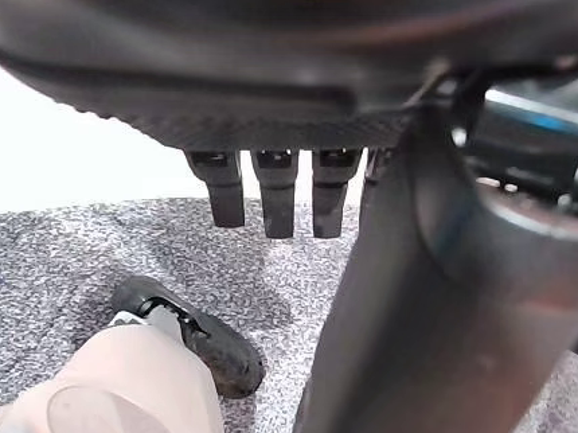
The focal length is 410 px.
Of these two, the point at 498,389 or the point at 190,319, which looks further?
the point at 190,319

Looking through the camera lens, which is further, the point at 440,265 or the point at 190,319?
the point at 190,319

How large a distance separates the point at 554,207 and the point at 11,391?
0.551 metres

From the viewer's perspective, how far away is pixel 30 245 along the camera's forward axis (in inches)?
18.77

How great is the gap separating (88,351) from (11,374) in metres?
0.294

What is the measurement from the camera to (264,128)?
0.078m

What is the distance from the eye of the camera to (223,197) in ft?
0.468

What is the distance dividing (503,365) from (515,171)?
0.109 ft

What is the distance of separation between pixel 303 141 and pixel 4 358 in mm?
514

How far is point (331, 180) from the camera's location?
0.478 ft

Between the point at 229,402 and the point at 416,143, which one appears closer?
the point at 416,143

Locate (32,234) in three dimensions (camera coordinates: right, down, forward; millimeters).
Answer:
(-300, 22, 480)

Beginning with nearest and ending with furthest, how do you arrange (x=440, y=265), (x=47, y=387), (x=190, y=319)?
(x=440, y=265) < (x=47, y=387) < (x=190, y=319)

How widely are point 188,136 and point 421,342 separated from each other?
6.0 centimetres

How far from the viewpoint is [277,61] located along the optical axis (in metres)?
0.057

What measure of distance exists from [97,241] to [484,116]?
0.511 m

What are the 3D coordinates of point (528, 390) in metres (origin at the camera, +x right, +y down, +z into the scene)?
(0.045, 0.033, 0.074)

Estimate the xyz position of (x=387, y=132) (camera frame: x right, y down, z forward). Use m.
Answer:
(0.018, -0.015, 0.076)

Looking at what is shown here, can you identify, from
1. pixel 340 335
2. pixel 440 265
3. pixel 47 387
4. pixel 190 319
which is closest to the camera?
pixel 440 265

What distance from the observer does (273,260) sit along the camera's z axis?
540mm

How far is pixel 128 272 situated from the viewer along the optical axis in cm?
49.7

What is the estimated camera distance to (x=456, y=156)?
6.1cm

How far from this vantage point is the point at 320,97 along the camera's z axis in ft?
0.206
